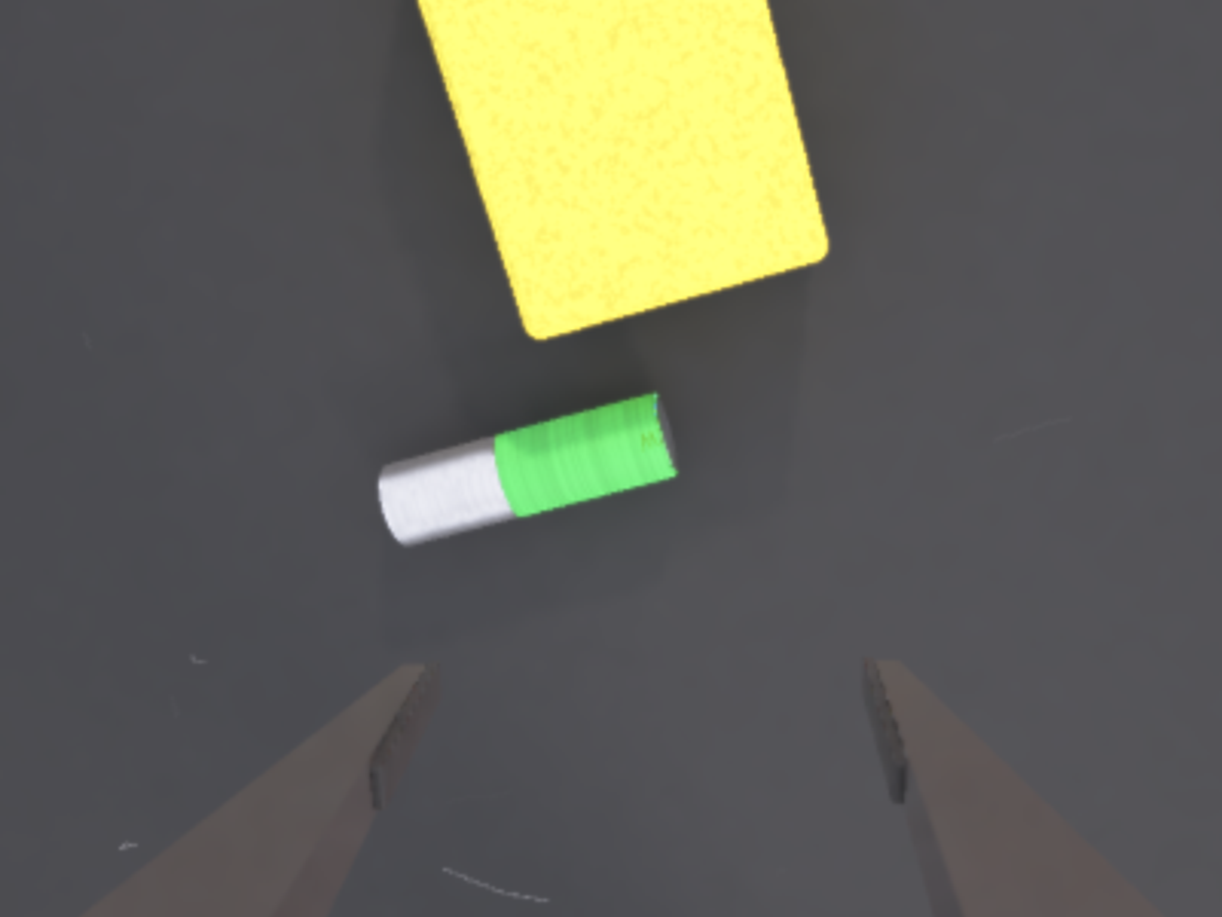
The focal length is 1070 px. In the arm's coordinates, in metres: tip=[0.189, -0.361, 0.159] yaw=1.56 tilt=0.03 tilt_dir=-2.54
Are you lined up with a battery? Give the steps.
Battery: pixel (530, 472)
Spot straight below the gripper: (684, 478)
Gap right in the image: about -0.036 m
Gap up in the image: about 0.009 m
Image right, in the arm's axes = (cos(yaw), sin(yaw)) = (cos(1.56), sin(1.56)) = (0.011, 1.000)
Image up, in the arm's axes = (-sin(yaw), cos(yaw)) = (-1.000, 0.011)
Move = gap right * image right + gap up * image up = -0.036 * (0.011, 1.000) + 0.009 * (-1.000, 0.011) = (-0.009, -0.036) m
Goal = tip + move = (0.189, -0.361) + (-0.009, -0.036) = (0.180, -0.397) m
Length of the move = sqrt((-0.009)^2 + (-0.036)^2) = 0.037 m
Lined up (within 0.02 m)? 0.037 >= 0.02, so no
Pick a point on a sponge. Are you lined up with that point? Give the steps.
Sponge: pixel (609, 77)
Spot straight below the gripper: (684, 478)
Gap right in the image: about -0.012 m
Gap up in the image: about 0.096 m
Image right, in the arm's axes = (cos(yaw), sin(yaw)) = (cos(1.56), sin(1.56)) = (0.011, 1.000)
Image up, in the arm's axes = (-sin(yaw), cos(yaw)) = (-1.000, 0.011)
Move = gap right * image right + gap up * image up = -0.012 * (0.011, 1.000) + 0.096 * (-1.000, 0.011) = (-0.096, -0.011) m
Goal = tip + move = (0.189, -0.361) + (-0.096, -0.011) = (0.093, -0.372) m
Length of the move = sqrt((-0.096)^2 + (-0.011)^2) = 0.097 m
Lined up (within 0.02 m)? 0.097 >= 0.02, so no
